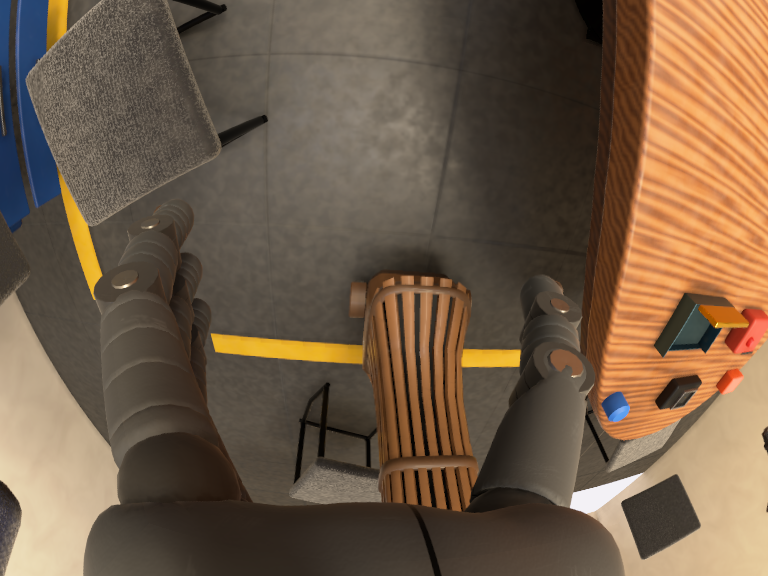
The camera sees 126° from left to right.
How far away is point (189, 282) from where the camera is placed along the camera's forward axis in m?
0.114

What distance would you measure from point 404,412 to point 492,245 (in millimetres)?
729

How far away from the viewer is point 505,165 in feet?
3.656

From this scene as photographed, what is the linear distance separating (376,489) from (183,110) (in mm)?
1547

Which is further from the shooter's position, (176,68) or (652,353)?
(652,353)

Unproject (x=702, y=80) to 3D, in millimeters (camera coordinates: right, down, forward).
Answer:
(435, -283, 269)

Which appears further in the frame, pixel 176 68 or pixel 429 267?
pixel 429 267

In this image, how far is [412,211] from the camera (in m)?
1.204

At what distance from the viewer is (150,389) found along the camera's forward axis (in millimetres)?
43

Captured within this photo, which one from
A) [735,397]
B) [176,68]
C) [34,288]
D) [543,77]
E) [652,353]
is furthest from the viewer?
[735,397]

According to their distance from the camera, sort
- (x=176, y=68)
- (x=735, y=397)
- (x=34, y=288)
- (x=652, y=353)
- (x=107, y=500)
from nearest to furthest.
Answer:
(x=176, y=68) → (x=652, y=353) → (x=34, y=288) → (x=107, y=500) → (x=735, y=397)

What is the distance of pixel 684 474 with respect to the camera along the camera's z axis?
256.2 centimetres

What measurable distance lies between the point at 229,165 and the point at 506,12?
1054 millimetres

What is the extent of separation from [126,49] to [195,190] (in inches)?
27.84

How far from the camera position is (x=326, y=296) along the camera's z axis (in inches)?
54.76

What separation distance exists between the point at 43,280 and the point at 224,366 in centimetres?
119.0

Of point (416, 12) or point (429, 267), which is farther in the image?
point (429, 267)

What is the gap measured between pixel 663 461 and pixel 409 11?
500.7 cm

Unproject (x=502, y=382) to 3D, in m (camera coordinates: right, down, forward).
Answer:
(0.642, 0.512, 1.766)

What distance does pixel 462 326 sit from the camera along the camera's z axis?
3.567ft

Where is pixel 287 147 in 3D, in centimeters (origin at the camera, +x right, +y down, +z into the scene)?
(-31.7, -46.1, 104.9)

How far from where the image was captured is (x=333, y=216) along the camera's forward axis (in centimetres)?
120.0

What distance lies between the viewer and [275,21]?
0.809m
